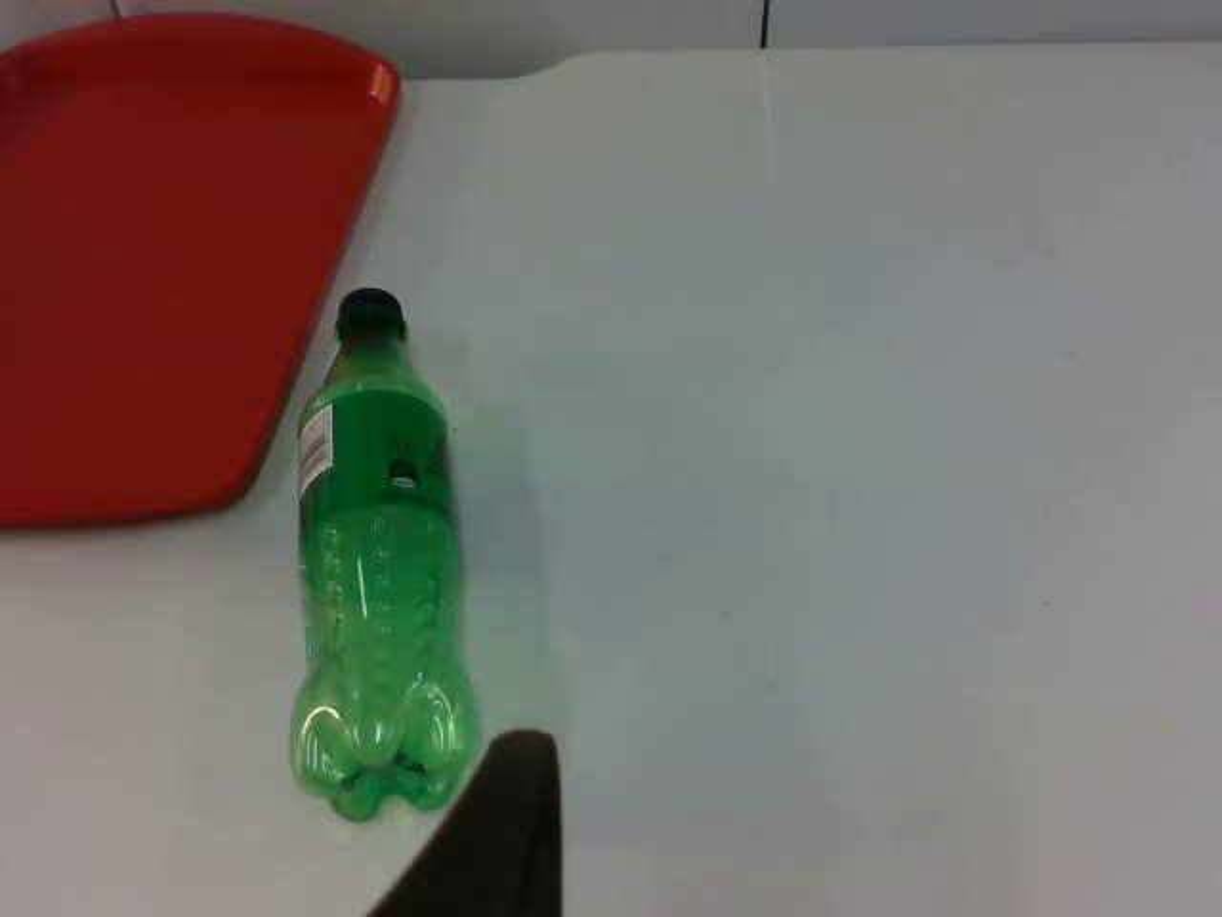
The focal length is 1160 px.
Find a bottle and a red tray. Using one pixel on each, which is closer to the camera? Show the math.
Bottle: at (384, 711), depth ≈ 38.2 cm
Red tray: at (188, 157), depth ≈ 65.5 cm
Comparison: 38.2 < 65.5
Answer: bottle
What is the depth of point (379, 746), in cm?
37.8
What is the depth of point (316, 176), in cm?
64.0
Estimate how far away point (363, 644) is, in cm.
39.0
